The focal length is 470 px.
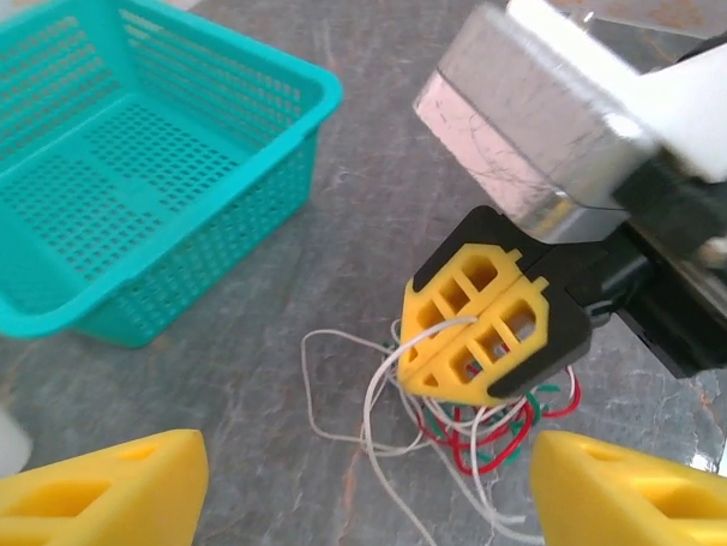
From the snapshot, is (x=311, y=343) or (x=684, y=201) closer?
(x=684, y=201)

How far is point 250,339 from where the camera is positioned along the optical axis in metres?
0.344

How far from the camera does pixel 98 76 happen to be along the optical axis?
501 mm

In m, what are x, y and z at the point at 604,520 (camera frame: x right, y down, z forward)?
(0.035, 0.036, 0.067)

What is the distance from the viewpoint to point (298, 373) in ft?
1.068

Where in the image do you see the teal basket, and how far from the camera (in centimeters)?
(200, 245), 31.2 centimeters

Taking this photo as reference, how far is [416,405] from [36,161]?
0.453 m

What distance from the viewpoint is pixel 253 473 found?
29.0cm

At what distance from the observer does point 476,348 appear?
0.495 ft

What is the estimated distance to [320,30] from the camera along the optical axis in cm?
57.8

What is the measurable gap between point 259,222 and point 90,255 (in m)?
0.157

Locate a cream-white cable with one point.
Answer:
(390, 372)

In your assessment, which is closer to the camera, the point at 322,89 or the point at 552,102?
the point at 552,102

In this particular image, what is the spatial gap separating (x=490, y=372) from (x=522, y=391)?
0.036 ft

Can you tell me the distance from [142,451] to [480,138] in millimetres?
81

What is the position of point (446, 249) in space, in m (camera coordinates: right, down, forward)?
(0.028, -0.008, 0.157)

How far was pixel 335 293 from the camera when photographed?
1.181 ft

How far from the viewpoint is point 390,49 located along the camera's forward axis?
1.775ft

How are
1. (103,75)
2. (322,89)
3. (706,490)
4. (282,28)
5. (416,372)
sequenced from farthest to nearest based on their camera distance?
(282,28) → (103,75) → (322,89) → (416,372) → (706,490)
